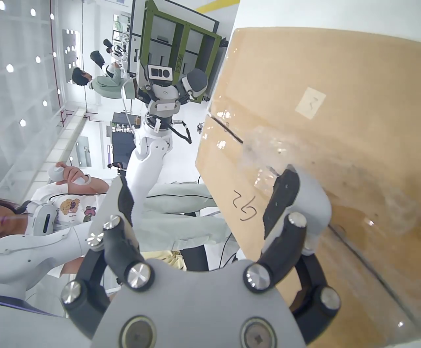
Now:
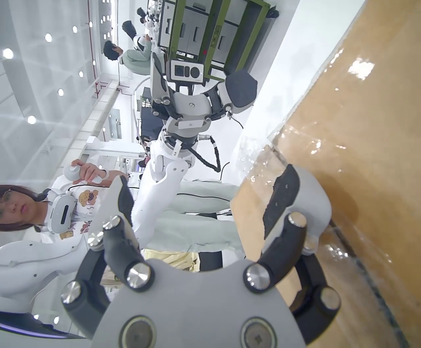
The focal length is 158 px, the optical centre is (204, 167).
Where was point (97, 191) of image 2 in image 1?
[78, 200]
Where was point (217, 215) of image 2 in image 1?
[197, 212]
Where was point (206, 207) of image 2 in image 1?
[185, 206]
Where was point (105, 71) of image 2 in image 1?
[71, 99]
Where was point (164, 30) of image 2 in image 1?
[133, 59]
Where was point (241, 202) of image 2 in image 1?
[203, 156]
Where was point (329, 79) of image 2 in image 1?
[227, 73]
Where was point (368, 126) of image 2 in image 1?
[240, 87]
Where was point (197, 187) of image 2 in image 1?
[176, 188]
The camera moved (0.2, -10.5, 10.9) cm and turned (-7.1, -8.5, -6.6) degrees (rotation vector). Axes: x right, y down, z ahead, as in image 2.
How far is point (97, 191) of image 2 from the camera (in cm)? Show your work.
Same point in image 1: (78, 200)
Lens distortion: small
Without the rotation = (78, 200) rotated by (7.1, 8.5, 6.6) degrees = (112, 166)
Parallax in y = 166 - 191 = -25 px
Pixels from centre = 166 - 167 = -1 px
Depth = (focal length * move down - pixels from centre * move ahead) / parallax = (158 * (-10.5) - (-1) * 10.9) / (-25) = (-1659 - (-10.9)) / (-25) = -1648.1 / (-25) = 65.9 cm
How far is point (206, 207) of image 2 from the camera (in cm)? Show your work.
Same point in image 1: (185, 206)
Lens distortion: small
Without the rotation = (185, 206) rotated by (7.1, 8.5, 6.6) degrees = (206, 184)
Parallax in y = 184 - 207 = -23 px
Pixels from centre = 184 - 167 = 17 px
Depth = (focal length * move down - pixels from centre * move ahead) / parallax = (158 * (-10.5) - 17 * 10.9) / (-23) = (-1659 - 185.3) / (-23) = -1844.3 / (-23) = 80.2 cm
